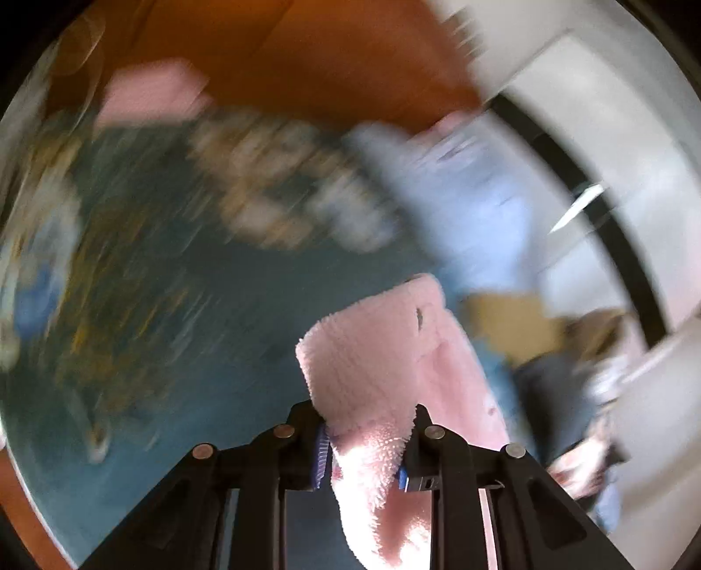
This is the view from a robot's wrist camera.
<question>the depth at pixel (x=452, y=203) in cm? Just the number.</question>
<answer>68.9</answer>
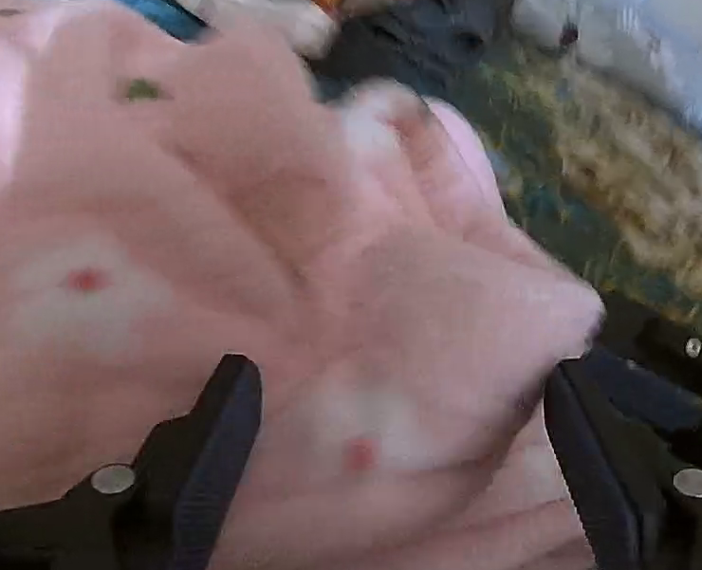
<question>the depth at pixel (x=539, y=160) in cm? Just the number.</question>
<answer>43.5</answer>
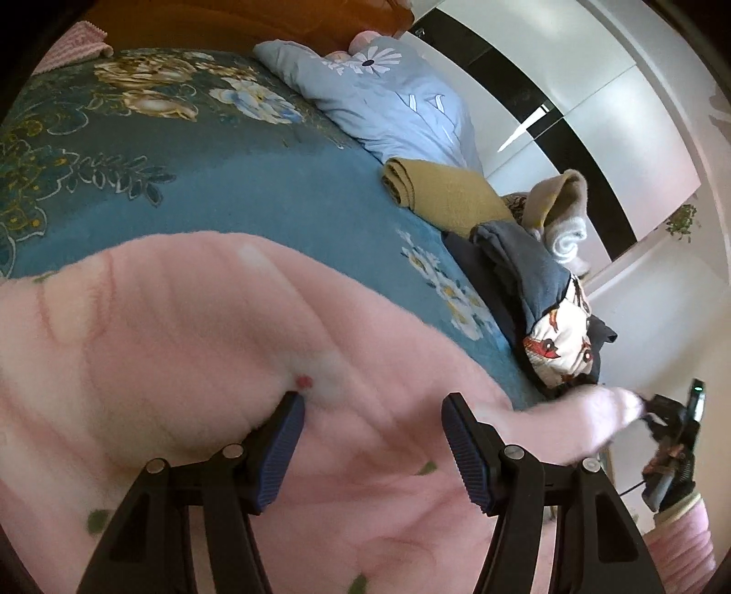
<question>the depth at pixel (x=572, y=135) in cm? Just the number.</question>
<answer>109.1</answer>
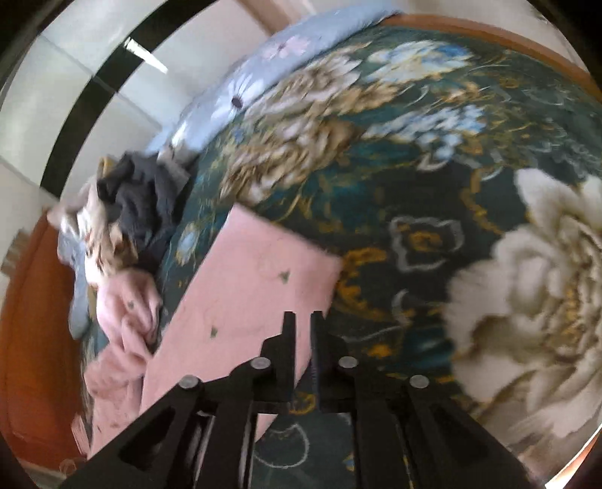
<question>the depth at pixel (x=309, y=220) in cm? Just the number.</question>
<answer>21.3</answer>
